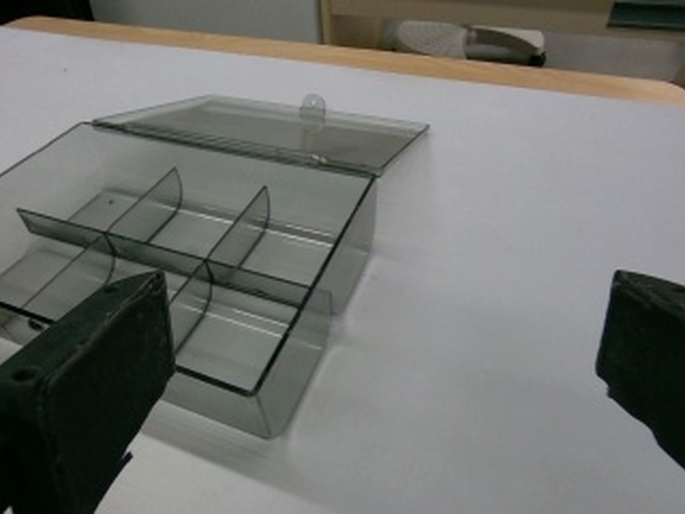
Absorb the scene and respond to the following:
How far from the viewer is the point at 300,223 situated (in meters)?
0.254

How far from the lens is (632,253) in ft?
0.776

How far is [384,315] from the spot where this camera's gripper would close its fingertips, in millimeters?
106

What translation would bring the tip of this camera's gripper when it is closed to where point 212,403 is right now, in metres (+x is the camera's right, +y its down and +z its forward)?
(-0.053, 0.044, 0.047)

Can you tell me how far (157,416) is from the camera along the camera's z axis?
0.183 m

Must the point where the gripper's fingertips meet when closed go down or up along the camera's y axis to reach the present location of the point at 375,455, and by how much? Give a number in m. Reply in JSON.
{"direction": "down", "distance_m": 0.066}

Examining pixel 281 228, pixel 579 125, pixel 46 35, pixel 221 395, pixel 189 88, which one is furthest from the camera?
pixel 46 35

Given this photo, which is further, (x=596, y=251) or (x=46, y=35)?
(x=46, y=35)

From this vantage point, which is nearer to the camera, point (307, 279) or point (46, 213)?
point (307, 279)

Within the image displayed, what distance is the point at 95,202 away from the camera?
28.5cm

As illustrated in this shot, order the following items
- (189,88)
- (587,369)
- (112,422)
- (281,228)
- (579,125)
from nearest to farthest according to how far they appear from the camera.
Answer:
(112,422)
(587,369)
(281,228)
(579,125)
(189,88)

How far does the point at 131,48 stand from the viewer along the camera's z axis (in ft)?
1.552

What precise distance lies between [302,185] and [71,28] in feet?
1.681

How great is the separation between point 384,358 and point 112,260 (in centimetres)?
14.5

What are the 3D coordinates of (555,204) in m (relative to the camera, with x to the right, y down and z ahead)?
(0.123, -0.030, 0.268)

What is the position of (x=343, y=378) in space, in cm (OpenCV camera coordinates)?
(0.0, 5.0, 19.3)

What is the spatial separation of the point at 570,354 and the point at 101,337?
18.6cm

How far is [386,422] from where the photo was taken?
0.178 metres

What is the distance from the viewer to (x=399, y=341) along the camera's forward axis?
0.670 feet

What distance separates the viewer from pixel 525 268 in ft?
0.763

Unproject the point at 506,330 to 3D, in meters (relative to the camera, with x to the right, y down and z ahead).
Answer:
(0.073, 0.033, 0.206)

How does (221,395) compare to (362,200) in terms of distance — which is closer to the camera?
(221,395)

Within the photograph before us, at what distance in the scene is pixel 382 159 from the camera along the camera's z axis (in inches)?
11.88

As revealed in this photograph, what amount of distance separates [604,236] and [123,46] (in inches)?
19.06

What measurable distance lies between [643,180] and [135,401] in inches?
12.00

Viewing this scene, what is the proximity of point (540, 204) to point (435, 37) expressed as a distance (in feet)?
5.558

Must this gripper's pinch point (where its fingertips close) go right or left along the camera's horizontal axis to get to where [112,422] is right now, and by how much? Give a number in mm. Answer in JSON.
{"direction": "left", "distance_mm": 43}
